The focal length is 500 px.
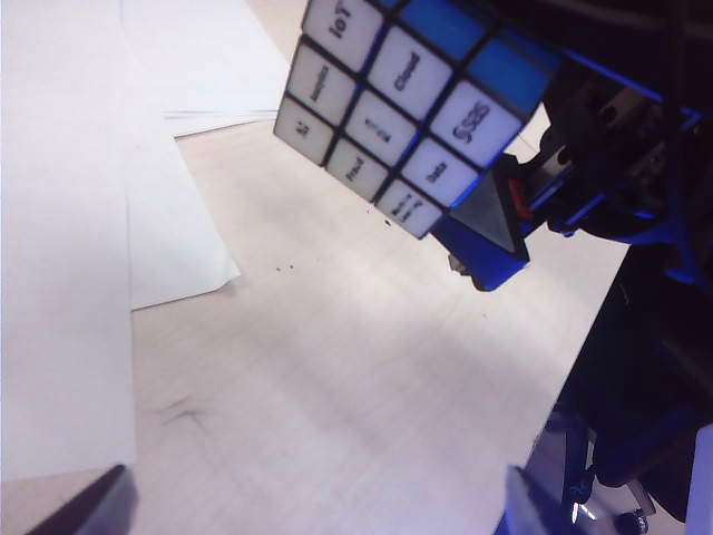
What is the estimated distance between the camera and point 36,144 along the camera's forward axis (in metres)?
0.233

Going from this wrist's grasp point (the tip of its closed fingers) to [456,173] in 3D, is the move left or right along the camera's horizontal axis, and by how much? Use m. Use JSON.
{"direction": "right", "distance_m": 0.033}

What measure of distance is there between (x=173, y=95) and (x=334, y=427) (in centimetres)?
20.7

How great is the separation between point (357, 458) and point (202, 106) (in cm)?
21.5

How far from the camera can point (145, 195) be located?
247mm

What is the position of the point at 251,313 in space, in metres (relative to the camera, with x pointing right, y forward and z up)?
(-0.055, 0.241, -0.021)

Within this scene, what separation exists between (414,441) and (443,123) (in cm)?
17.1

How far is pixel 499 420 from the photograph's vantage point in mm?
280

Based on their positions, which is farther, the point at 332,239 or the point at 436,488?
the point at 332,239

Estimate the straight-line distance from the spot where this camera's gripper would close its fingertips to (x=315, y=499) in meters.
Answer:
0.128

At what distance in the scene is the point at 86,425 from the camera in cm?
18.4

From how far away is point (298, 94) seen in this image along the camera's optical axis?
13.8cm

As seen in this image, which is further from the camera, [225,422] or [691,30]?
[225,422]

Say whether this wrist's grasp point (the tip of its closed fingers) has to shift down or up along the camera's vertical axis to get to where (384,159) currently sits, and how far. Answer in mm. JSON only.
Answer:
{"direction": "up", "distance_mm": 69}

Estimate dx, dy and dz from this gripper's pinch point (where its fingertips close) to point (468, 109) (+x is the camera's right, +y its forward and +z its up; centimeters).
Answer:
(3.3, 2.5, 7.6)

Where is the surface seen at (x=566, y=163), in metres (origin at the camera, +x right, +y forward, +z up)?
(0.075, 0.189, 0.039)

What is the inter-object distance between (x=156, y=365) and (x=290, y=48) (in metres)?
0.265

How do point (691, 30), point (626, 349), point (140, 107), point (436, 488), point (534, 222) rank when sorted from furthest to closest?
point (626, 349)
point (140, 107)
point (436, 488)
point (534, 222)
point (691, 30)

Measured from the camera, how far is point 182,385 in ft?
0.682

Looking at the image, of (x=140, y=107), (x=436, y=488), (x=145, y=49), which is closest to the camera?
(x=436, y=488)

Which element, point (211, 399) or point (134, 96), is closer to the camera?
point (211, 399)

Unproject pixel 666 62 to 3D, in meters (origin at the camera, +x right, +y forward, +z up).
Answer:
(0.074, 0.124, 0.051)

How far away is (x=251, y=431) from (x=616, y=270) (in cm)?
34.9

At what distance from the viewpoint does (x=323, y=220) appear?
29.8cm

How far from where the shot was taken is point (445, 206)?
14.4cm

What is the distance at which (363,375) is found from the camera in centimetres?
25.3
